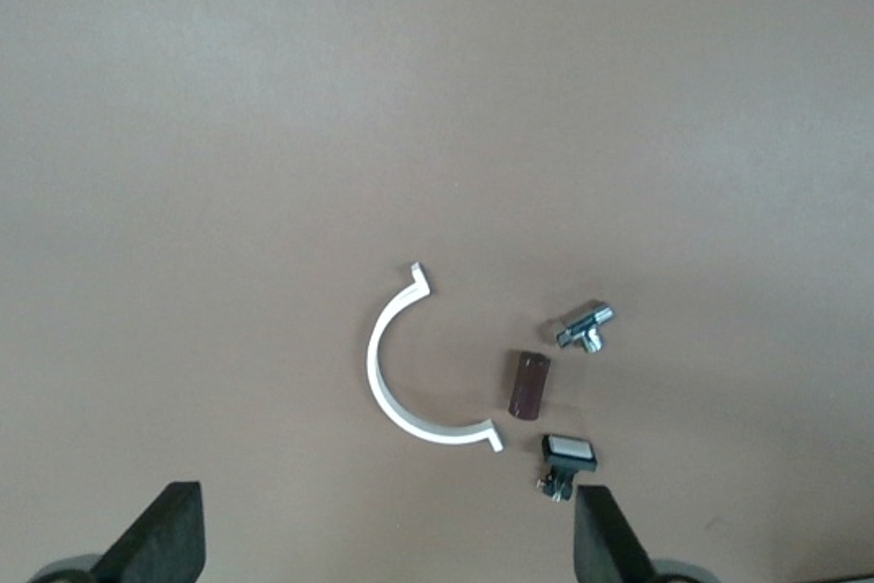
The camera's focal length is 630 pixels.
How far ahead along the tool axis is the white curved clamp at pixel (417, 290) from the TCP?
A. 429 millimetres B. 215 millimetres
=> A. 429 millimetres
